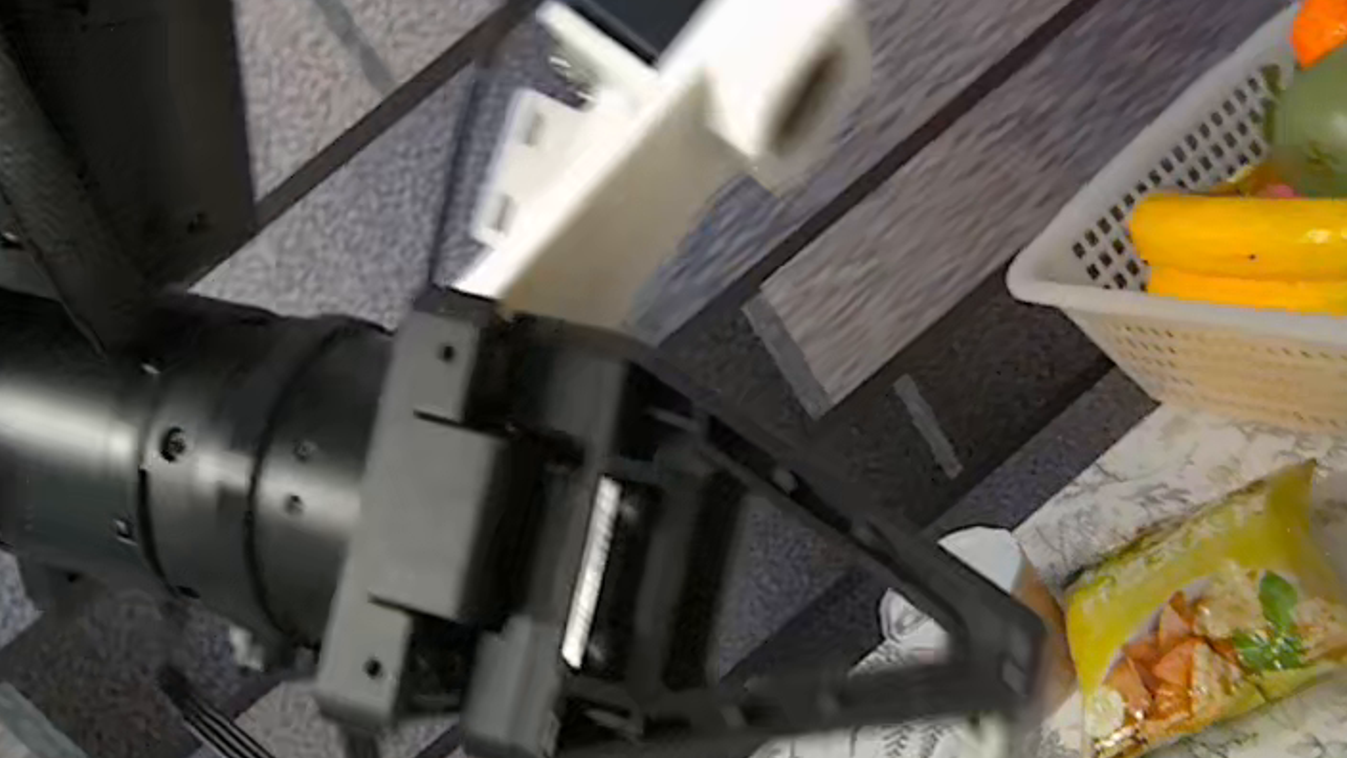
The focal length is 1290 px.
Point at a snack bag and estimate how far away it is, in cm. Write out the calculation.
Pixel: (1219, 619)
Endpoints: (1162, 526), (1248, 719)
Apparent size = √((1248 - 1162)² + (719 - 526)²) = 211 px
True size ≈ 8.8 cm
Depth = focal length · true size / apparent size = 1290 · 8.8 / 211 = 53.8 cm
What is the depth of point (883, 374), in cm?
74.3
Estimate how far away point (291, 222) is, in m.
0.63
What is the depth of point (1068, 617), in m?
0.59
